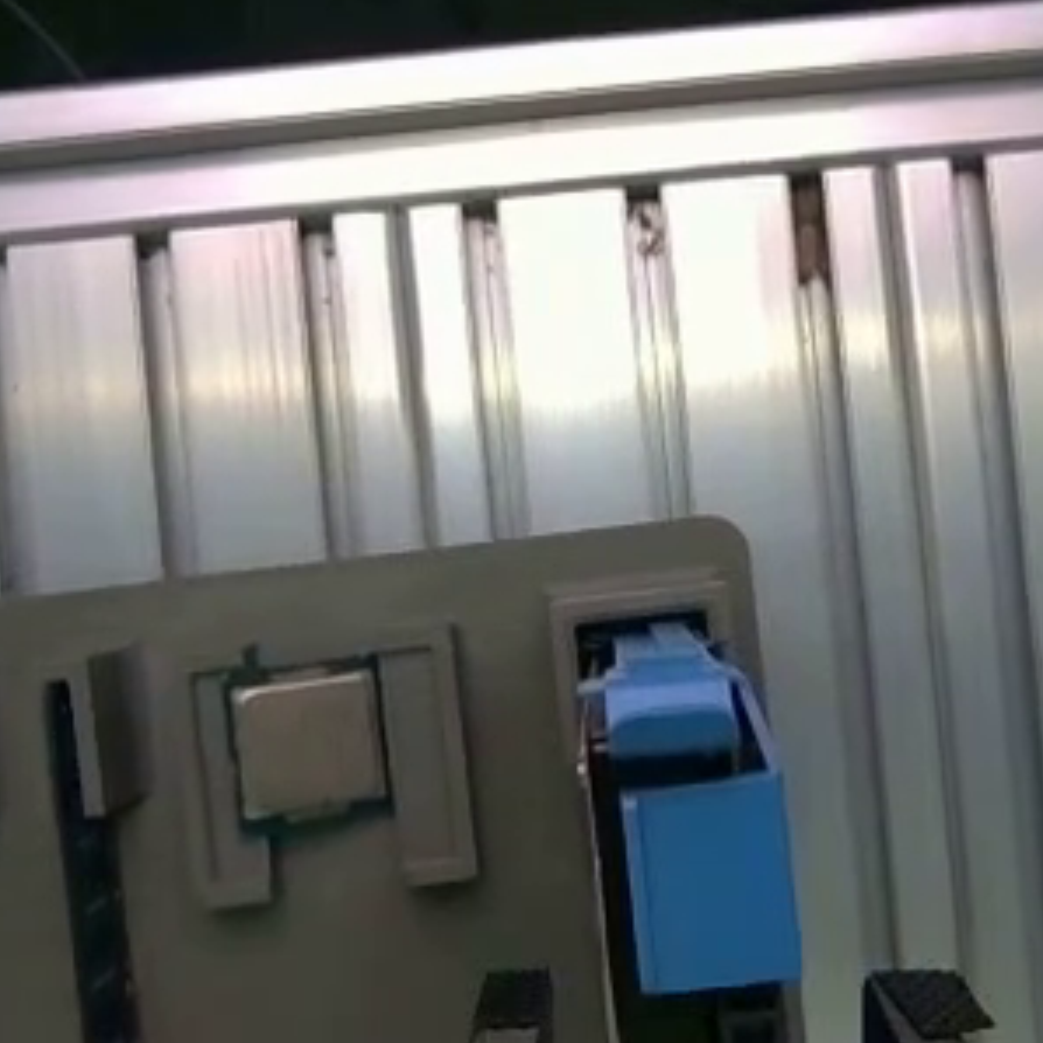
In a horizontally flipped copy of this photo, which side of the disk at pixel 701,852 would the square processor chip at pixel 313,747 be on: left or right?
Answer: Right
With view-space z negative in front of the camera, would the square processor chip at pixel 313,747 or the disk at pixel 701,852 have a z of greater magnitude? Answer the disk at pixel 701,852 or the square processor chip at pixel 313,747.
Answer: The square processor chip
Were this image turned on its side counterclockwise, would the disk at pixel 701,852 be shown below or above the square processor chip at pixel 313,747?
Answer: Above
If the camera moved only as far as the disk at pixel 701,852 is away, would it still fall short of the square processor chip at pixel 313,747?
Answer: Yes
